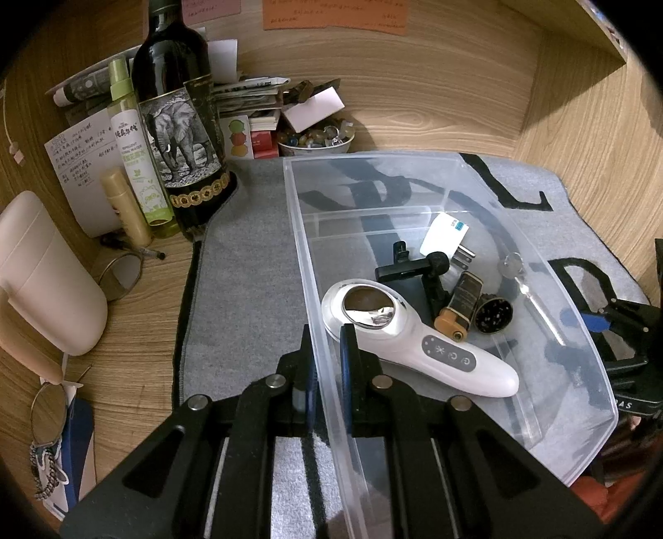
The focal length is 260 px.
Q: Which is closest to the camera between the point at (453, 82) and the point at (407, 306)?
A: the point at (407, 306)
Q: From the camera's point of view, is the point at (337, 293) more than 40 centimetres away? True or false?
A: false
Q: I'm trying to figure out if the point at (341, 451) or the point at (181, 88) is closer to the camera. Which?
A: the point at (341, 451)
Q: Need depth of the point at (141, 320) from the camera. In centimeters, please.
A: 18.4 centimetres
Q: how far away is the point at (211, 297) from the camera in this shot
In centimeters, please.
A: 19.2 centimetres
